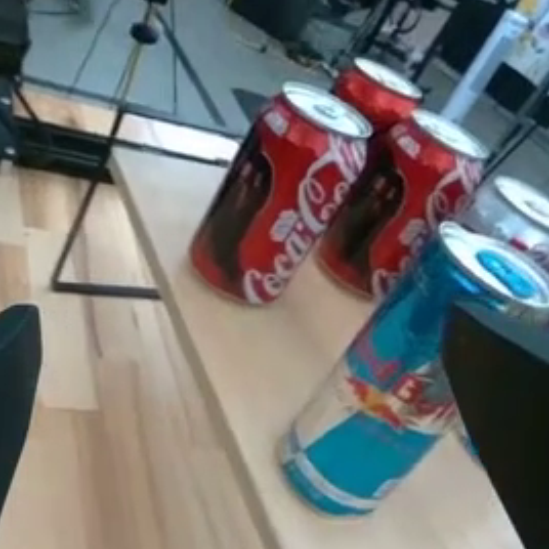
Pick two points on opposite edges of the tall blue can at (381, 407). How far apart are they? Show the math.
Real size ≈ 13.9 cm
Edges: (306, 498), (513, 250)
Apparent size = √((513 − 306)² + (498 − 250)²) = 323 px
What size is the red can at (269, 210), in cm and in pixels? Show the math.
Real size ≈ 12.6 cm
Edges: (222, 289), (336, 99)
Apparent size = √((336 − 222)² + (289 − 99)²) = 222 px
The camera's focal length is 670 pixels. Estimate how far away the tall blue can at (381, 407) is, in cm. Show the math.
Depth = focal length × real size / apparent size = 670 × 13.9 / 323 = 28.8 cm
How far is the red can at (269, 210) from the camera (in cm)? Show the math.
Depth = focal length × real size / apparent size = 670 × 12.6 / 222 = 38.0 cm
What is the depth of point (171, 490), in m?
0.45
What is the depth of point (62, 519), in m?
0.40
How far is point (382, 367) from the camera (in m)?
0.26
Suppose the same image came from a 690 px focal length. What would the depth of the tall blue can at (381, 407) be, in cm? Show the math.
Depth = focal length × real size / apparent size = 690 × 13.9 / 323 = 29.7 cm
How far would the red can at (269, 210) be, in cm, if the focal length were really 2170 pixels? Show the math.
Depth = focal length × real size / apparent size = 2170 × 12.6 / 222 = 123.2 cm
